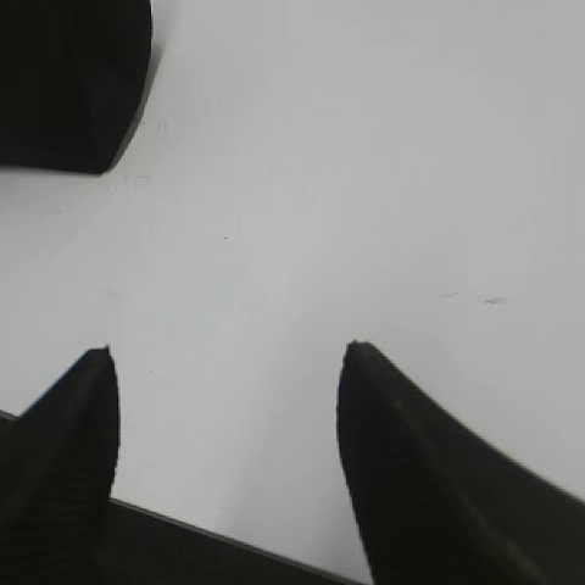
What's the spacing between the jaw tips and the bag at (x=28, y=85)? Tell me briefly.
0.332 m away.

